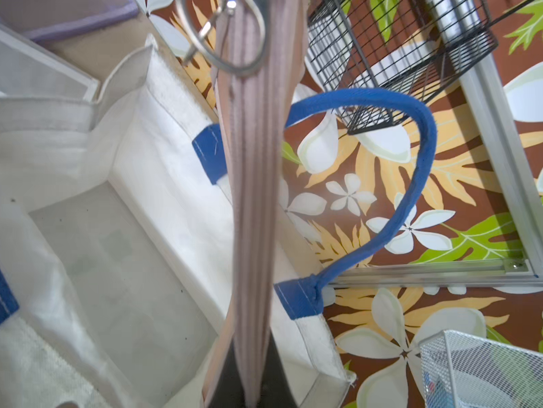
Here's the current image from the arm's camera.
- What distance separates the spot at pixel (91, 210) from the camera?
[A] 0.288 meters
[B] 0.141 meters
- A
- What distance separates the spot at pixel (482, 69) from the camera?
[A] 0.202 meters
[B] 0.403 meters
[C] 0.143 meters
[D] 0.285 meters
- D
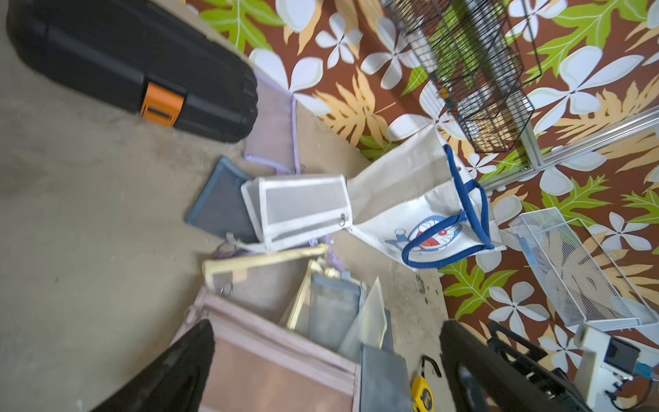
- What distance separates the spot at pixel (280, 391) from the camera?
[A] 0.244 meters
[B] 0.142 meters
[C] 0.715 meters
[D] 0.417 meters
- A
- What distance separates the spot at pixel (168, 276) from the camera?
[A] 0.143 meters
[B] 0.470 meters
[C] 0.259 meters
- C
